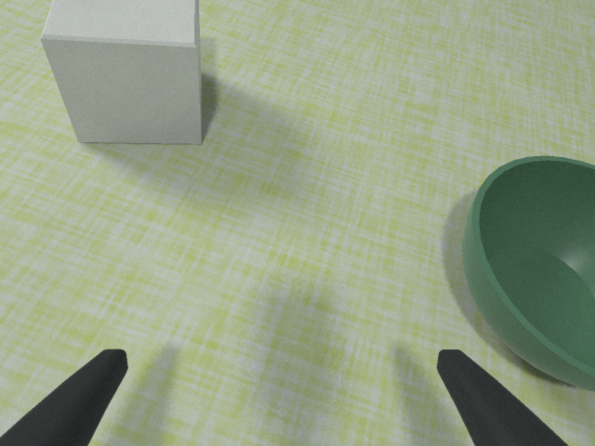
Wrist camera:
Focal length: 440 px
<question>Vertical offset of the block w.r.t. gripper axis, end-effector frame. Measure in centimetres. A rough figure will do. Tell me briefly.</question>
<answer>That's 7cm up, gripper frame.</answer>
<question>tell me up or down in the wrist image to point at point (311, 138)
Tell me briefly.</question>
<answer>I'd say up.</answer>
<question>Give me the side offset to the block, measured from the fingertips. Measure in centimetres. A rough figure will do. Tell me briefly.</question>
<answer>Best guess: 7cm to the left.</answer>
<question>Point (78, 223) — how much sideways and how much up or down to line up? Measure in centimetres. A rough figure will do. Tell me briefly.</question>
<answer>Shift 10cm to the left and 1cm up.</answer>
<question>Going 16cm along the direction the fingers point: short of the block still?</question>
<answer>no</answer>
<question>In the end effector's frame, what is the left/right and up/down move toward point (398, 406)? Measure in centimetres. A rough figure will do. Tell me briefly.</question>
<answer>Slide 5cm to the right and 6cm down.</answer>
<question>Robot self-check: advance 20cm in gripper direction; still short of the bowl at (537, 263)?</question>
<answer>no</answer>
<question>The bowl: left or right of the hand? Tell me briefly.</question>
<answer>My answer: right.</answer>
